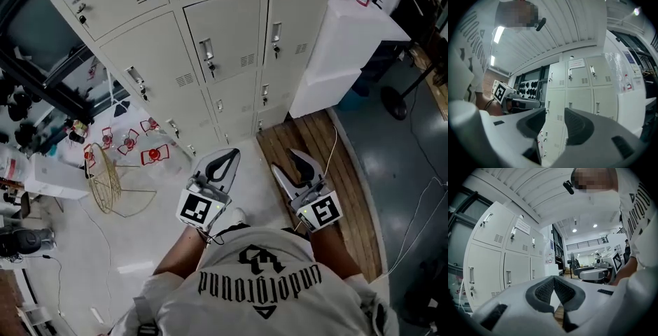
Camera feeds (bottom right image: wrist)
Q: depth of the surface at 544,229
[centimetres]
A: 204.8 centimetres
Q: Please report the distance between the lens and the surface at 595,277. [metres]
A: 0.114 metres
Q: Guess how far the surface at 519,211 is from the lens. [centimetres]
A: 91.0 centimetres
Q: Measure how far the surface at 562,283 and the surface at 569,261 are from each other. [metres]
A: 1.954 metres
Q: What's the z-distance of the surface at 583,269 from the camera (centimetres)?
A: 17.7 centimetres
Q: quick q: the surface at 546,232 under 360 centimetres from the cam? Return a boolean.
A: true
